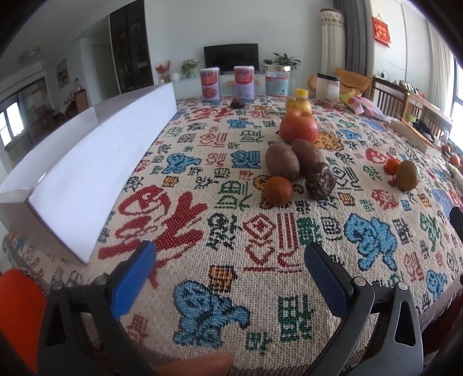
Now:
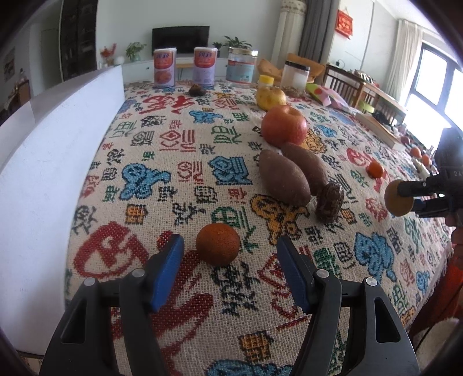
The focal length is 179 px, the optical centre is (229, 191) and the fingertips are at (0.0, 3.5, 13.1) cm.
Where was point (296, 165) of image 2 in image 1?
[291, 150]
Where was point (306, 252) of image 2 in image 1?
[290, 218]
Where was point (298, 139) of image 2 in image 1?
[307, 136]
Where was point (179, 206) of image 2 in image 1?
[201, 179]
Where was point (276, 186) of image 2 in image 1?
[271, 166]
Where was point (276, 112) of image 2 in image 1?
[288, 115]
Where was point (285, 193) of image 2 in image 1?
[277, 170]
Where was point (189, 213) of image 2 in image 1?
[207, 183]
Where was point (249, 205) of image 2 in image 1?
[252, 181]
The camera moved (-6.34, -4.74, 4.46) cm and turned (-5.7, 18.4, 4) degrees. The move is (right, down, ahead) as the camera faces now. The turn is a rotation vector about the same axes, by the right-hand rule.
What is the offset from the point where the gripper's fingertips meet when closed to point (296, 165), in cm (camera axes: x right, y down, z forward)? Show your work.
Same point in image 1: (291, 150)
Lens distortion: small
With the camera's turn undone = (291, 150) rotated by (5.7, -18.4, -4) degrees = (229, 131)
Parallax in x = 229 - 296 = -67 px
Pixels from centre = 229 - 229 = 0 px
Depth = (focal length × move right - pixels from centre × move ahead) / parallax = (179 × (-6.34) - 0 × 4.46) / (-67) = (-1134.86 - 0) / (-67) = -1134.86 / (-67) = 16.9 cm
Right of the camera ≈ 6.8 cm
Down from the camera ≈ -2.6 cm
From the fingertips = (right, down, depth) - fingertips = (6.8, -2.6, 16.9) - (0.0, 3.5, 13.1) = (6.8, -6.1, 3.8) cm
Between the fingers? no
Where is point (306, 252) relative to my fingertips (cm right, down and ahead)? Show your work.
Same point in image 1: (290, 218)
Lens distortion: significant, but it mostly cancels in the depth
With the camera's turn undone = (290, 218) rotated by (5.7, -18.4, -4) degrees = (231, 197)
Parallax in x = 231 - 306 = -75 px
Pixels from centre = 231 - 229 = 2 px
Depth = (focal length × move right - pixels from centre × move ahead) / parallax = (179 × (-6.34) - 2 × 4.46) / (-75) = (-1134.86 - 8.92) / (-75) = -1143.78 / (-75) = 15.3 cm
Right of the camera ≈ 7.4 cm
Down from the camera ≈ 5.8 cm
From the fingertips = (right, down, depth) - fingertips = (7.4, 5.8, 15.3) - (0.0, 3.5, 13.1) = (7.4, 2.3, 2.2) cm
Between the fingers? no
